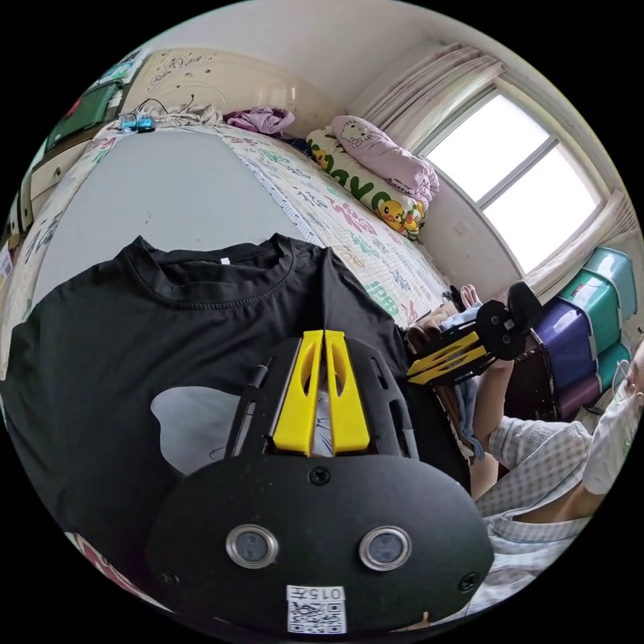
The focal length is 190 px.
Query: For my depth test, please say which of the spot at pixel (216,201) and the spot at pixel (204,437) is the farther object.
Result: The spot at pixel (216,201)
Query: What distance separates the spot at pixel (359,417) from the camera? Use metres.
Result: ~0.068 m
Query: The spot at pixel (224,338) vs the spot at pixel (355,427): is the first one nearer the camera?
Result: No
